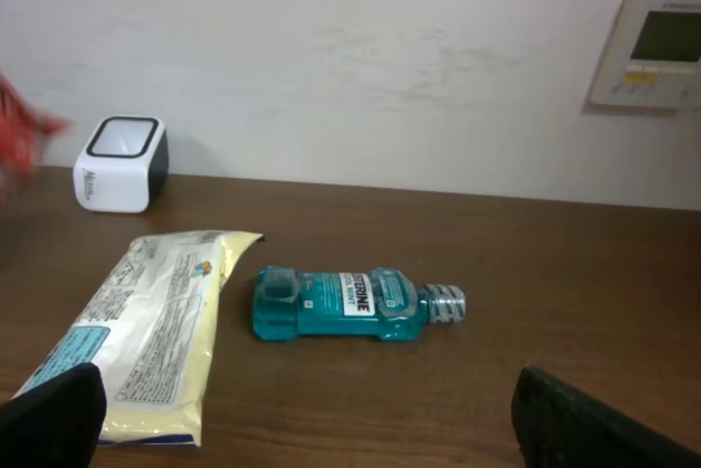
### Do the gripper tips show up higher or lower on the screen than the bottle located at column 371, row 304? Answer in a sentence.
The gripper tips are lower in the picture.

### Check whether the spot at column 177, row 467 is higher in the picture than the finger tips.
No.

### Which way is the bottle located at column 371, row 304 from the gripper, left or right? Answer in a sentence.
In this image, the bottle located at column 371, row 304 sits on the gripper's right.

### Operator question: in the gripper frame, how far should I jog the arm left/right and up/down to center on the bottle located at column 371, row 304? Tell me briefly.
You'd move 5.0 cm right and 11.9 cm down.

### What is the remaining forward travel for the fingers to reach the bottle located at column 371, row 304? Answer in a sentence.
The forward offset of the bottle located at column 371, row 304 from the gripper's fingertips along the approach axis is 20.8 cm.

